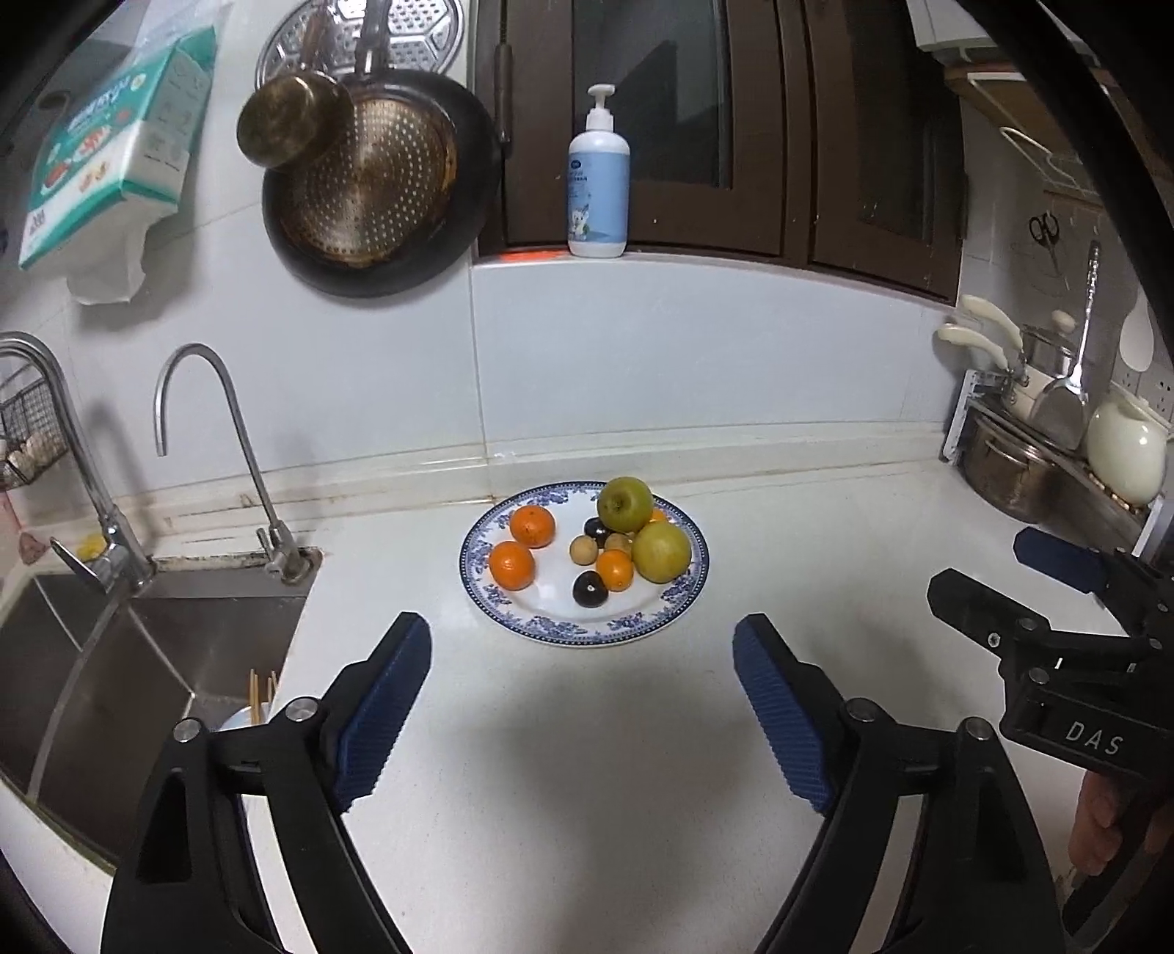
1. With the soap bottle as the fixed target, is the yellow-green fruit located at (x=662, y=551) moved down or up in the image?
up
2. So the gripper opens to 0.03 metres. Is the yellow-green fruit located at (x=662, y=551) too wide for it? Write 1 for yes and 0 for no.
1
3. Compared to the plate located at (x=544, y=610), is the soap bottle down or up on screen?
up
